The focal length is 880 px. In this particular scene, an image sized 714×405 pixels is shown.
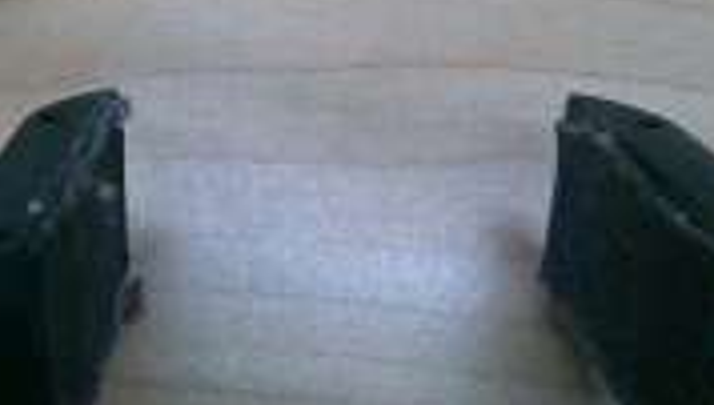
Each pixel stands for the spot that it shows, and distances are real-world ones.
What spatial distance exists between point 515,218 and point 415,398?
0.027m

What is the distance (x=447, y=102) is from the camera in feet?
0.398

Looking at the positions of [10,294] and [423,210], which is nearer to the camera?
[10,294]

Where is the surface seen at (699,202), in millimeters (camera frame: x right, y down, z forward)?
(27, 0, 73)

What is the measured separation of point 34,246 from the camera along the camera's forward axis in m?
0.064

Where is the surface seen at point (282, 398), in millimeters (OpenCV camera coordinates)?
(-9, 23, 103)

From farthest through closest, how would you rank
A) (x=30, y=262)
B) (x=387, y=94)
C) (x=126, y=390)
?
1. (x=387, y=94)
2. (x=126, y=390)
3. (x=30, y=262)

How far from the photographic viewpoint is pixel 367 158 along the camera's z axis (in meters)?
0.117

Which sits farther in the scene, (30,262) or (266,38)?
(266,38)

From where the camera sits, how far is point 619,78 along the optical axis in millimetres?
126

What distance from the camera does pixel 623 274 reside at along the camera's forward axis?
82mm

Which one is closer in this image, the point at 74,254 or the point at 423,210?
the point at 74,254

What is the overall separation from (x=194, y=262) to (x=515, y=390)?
4.1cm

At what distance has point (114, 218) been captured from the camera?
86 millimetres

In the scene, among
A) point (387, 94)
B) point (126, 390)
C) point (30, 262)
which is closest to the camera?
point (30, 262)

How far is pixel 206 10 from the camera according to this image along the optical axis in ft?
0.406

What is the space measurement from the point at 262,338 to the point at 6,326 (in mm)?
44

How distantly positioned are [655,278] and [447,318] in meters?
0.035

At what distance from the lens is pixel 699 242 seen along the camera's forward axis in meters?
0.071

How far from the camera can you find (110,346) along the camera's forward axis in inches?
3.30

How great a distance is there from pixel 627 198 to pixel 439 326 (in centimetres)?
3.4

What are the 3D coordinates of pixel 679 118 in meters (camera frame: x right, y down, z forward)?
(0.044, -0.012, 0.124)

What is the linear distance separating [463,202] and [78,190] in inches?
2.19
